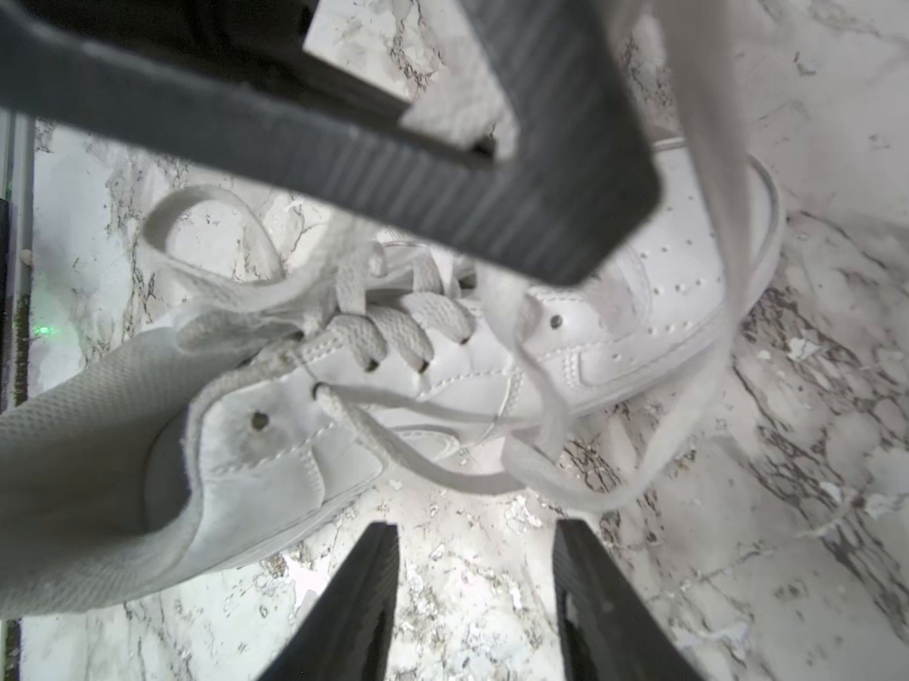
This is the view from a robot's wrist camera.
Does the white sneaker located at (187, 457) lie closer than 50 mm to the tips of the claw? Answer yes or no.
no
